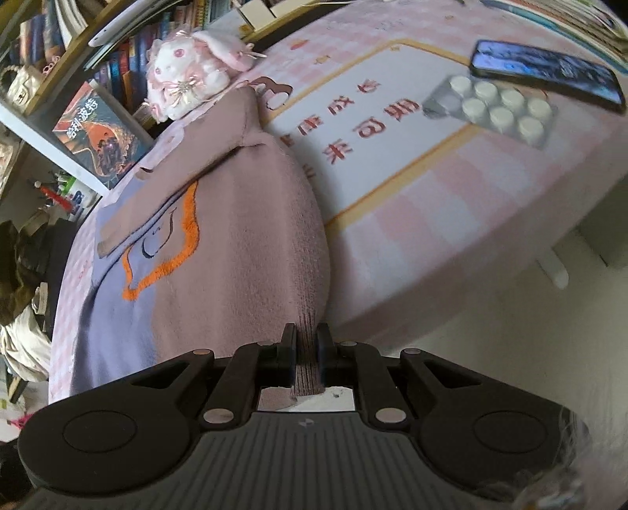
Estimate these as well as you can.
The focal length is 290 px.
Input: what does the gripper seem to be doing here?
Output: it seems to be handling or folding a piece of knit clothing laid on the table.
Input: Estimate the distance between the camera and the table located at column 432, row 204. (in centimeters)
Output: ~16.8 centimetres.
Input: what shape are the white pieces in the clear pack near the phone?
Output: they're round, like little discs.
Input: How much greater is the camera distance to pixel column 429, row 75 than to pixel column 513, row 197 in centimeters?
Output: ~8.1 centimetres.
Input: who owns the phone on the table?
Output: i can't tell who owns it from the photo.
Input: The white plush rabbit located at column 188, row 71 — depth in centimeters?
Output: ~42.8 centimetres.
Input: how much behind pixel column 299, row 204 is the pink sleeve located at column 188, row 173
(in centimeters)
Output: ~12.6 centimetres.
